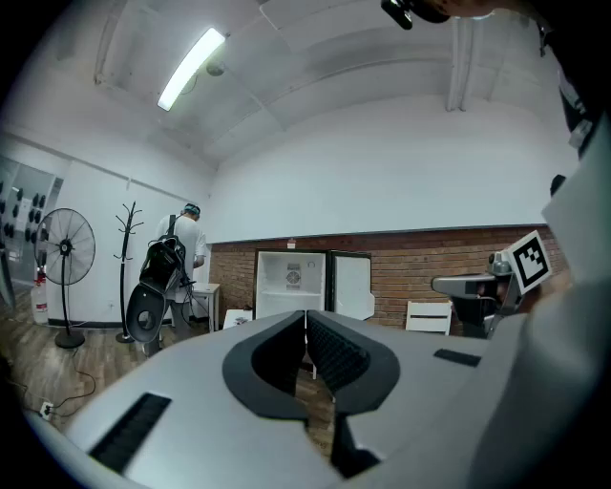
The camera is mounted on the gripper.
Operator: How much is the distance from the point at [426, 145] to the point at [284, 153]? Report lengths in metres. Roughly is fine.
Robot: About 1.60 metres.
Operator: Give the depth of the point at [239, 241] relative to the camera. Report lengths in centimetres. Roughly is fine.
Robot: Approximately 186 centimetres.
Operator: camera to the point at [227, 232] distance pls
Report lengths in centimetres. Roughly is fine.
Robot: Depth: 196 centimetres.
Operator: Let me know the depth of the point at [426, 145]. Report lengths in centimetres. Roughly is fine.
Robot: Approximately 93 centimetres.
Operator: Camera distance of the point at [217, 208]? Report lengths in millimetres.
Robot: It's about 2219 millimetres away.
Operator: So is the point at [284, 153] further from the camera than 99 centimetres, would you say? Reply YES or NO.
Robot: YES
